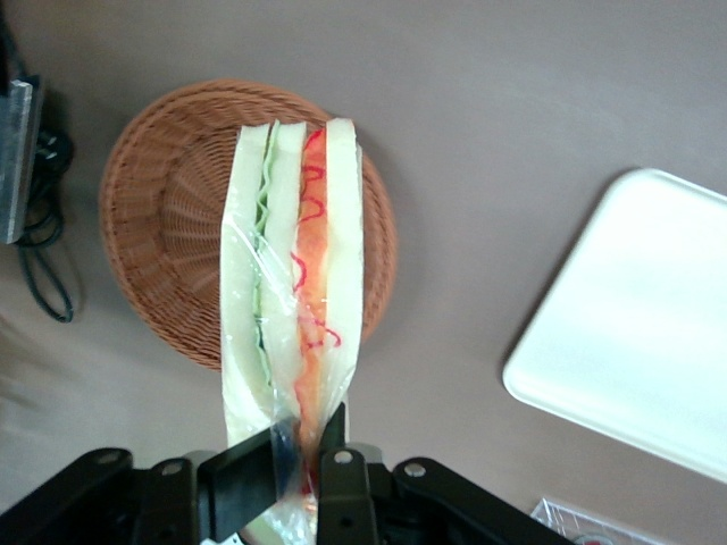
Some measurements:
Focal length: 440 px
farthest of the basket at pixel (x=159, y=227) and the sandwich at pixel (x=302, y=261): basket
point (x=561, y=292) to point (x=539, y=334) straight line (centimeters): 5
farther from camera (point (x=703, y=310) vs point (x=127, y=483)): point (x=703, y=310)
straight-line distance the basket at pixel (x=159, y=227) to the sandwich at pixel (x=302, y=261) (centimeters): 37
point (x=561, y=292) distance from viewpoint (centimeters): 44
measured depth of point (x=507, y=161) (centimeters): 41
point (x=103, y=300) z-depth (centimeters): 53
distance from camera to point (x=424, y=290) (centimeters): 47
